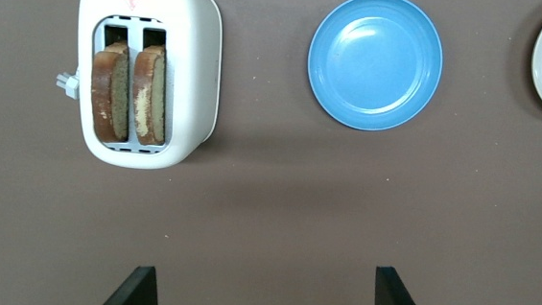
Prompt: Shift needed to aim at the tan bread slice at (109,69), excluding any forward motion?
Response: Left: 6.8 inches and up: 4.2 inches.

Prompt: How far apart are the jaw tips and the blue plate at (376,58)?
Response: 17.7 inches.

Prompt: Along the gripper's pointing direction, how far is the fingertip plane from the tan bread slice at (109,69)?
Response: 8.5 inches.

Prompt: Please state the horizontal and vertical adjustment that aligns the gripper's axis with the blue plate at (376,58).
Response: Right: 5.4 inches and up: 5.5 inches.

